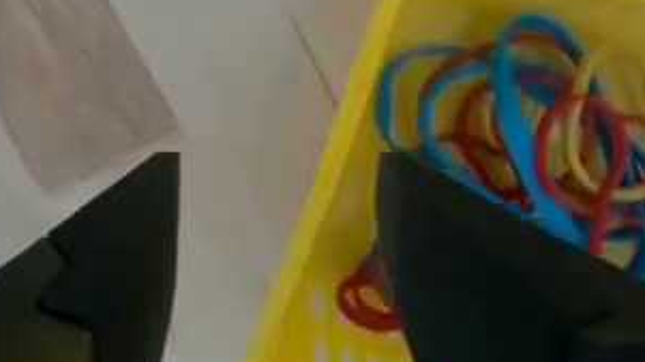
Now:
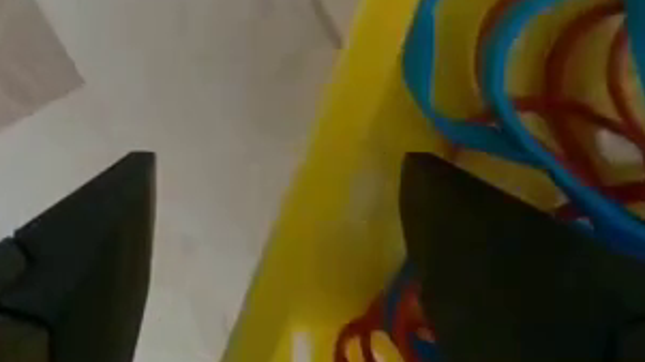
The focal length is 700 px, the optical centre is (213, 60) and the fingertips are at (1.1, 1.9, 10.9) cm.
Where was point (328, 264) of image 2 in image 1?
[332, 246]
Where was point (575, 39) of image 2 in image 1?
[472, 101]
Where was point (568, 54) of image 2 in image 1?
[469, 110]
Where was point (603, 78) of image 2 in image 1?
[489, 123]
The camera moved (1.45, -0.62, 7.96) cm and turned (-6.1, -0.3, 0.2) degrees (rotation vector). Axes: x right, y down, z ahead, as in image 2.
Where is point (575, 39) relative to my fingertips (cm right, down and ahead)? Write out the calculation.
Same point in image 1: (472, 101)
Lens distortion: small
With the camera's turn undone = (472, 101) rotated by (6.1, 0.3, -0.2) degrees = (476, 25)
Shift in x = 476 − 575 = -99 px
Pixels from centre = 476 − 213 = 263 px
Depth = (focal length × move right − pixels from centre × move ahead) / shift = (700 × 1.45 − 263 × 7.96) / (-99) = (1015 − 2093.48) / (-99) = -1078.48 / (-99) = 10.9 cm
Right of the camera = (x − centre x) × depth / focal length = (575 − 213) × 10.9 / 700 = 5.6 cm
Down from the camera = (y − centre y) × depth / focal length = (39 − 60) × 10.9 / 700 = -0.3 cm
From the fingertips = (right, down, depth) − fingertips = (5.6, -0.3, 10.9) − (1.1, 1.9, 10.9) = (4.5, -2.2, 0.0) cm
Between the fingers? no
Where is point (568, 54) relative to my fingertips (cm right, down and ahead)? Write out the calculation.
Same point in image 1: (469, 110)
Lens distortion: small
With the camera's turn undone = (469, 110) rotated by (6.1, 0.3, -0.2) degrees = (473, 35)
Shift in x = 473 − 568 = -95 px
Pixels from centre = 473 − 213 = 260 px
Depth = (focal length × move right − pixels from centre × move ahead) / shift = (700 × 1.45 − 260 × 7.96) / (-95) = (1015 − 2069.6) / (-95) = -1054.6 / (-95) = 11.1 cm
Right of the camera = (x − centre x) × depth / focal length = (568 − 213) × 11.1 / 700 = 5.6 cm
Down from the camera = (y − centre y) × depth / focal length = (54 − 60) × 11.1 / 700 = -0.1 cm
From the fingertips = (right, down, depth) − fingertips = (5.6, -0.1, 11.1) − (1.1, 1.9, 10.9) = (4.5, -2.0, 0.2) cm
Between the fingers? maybe
